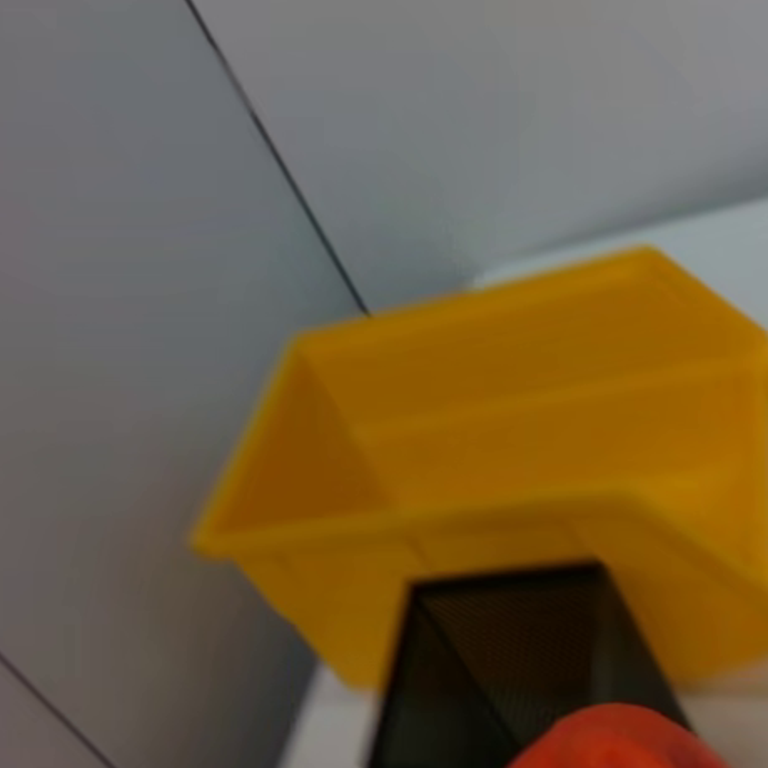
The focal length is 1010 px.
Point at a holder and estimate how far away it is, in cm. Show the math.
Pixel: (521, 658)
Opposite edges: (387, 691), (654, 660)
Apparent size = sqrt((654 - 387)**2 + (691 - 660)**2) = 269 px
True size ~ 8.7 cm
Depth = focal length * true size / apparent size = 1010 * 8.7 / 269 = 32.7 cm
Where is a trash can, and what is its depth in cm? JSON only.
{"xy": [511, 469], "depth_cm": 50.8}
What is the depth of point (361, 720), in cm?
45.9
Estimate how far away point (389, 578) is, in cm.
39.8
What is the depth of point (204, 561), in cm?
53.1
